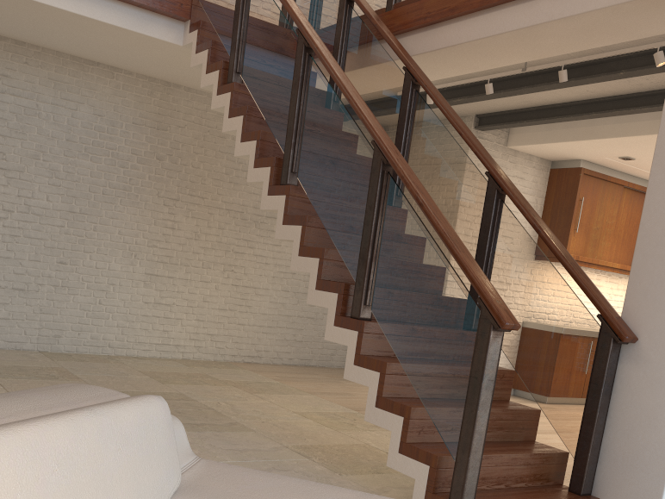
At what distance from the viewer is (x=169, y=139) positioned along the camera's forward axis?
27.1ft

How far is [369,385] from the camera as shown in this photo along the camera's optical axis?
407 cm

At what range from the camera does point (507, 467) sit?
3.83 m

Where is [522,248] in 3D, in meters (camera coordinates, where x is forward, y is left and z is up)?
(4.57, -1.13, 0.00)

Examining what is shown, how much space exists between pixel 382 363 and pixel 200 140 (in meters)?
5.07

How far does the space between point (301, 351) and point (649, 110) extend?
4.61 metres

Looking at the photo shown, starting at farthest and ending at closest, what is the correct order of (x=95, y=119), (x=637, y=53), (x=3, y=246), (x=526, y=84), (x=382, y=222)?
(x=95, y=119), (x=3, y=246), (x=526, y=84), (x=637, y=53), (x=382, y=222)

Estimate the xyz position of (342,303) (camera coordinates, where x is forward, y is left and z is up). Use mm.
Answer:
(4402, -58, -314)

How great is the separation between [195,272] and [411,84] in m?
3.77

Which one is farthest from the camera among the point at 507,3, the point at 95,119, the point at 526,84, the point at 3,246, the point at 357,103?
the point at 95,119

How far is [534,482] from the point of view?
13.0 feet

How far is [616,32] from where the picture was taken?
16.6 feet

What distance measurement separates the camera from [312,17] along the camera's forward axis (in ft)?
22.9

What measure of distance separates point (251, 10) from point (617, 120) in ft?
12.4

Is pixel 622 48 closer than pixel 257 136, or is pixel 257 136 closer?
pixel 257 136

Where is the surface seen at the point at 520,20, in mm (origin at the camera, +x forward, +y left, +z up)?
(5270, -1216, 1443)

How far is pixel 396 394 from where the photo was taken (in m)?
4.02

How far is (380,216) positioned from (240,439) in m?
1.74

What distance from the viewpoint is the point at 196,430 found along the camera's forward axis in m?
4.93

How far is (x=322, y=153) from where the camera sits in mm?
4864

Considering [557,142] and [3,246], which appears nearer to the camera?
[3,246]

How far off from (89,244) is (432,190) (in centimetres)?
403

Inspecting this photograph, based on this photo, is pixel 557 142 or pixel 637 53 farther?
pixel 557 142
